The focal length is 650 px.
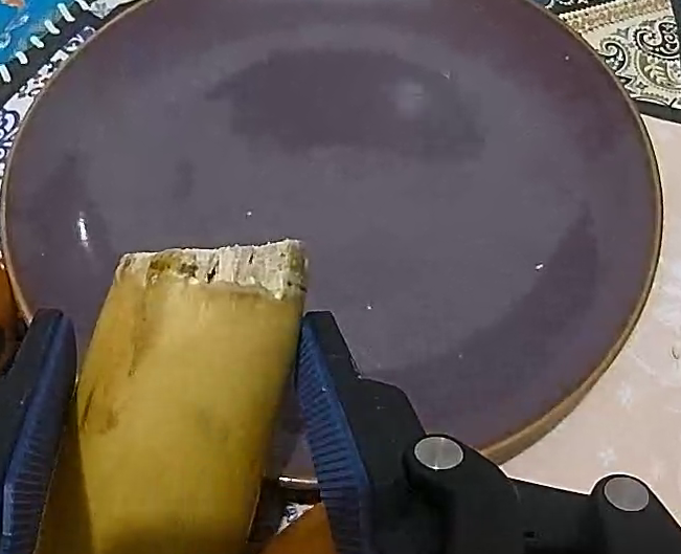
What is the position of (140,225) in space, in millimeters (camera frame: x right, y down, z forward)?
(-58, -15, 181)

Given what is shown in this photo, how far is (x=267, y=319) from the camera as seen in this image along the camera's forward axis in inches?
4.29

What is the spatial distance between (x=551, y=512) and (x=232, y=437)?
0.053 metres

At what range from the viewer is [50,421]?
8.9 centimetres

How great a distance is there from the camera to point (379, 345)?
164mm

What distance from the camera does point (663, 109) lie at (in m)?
0.215

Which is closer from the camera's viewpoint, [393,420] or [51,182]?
[393,420]

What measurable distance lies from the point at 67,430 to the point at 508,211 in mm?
135

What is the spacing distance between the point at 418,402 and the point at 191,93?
0.421ft

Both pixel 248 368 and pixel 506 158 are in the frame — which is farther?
pixel 506 158

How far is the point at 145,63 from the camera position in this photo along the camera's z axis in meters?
0.210

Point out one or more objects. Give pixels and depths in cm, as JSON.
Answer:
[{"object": "banana", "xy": [164, 424], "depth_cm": 10.0}]

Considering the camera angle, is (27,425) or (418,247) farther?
(418,247)

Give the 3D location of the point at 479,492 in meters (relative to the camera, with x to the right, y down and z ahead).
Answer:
(0.019, 0.027, 0.078)

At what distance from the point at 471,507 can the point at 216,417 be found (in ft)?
0.151

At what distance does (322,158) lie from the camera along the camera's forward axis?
0.646 feet

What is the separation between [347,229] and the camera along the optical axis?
0.184 metres

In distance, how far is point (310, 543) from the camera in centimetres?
10.4
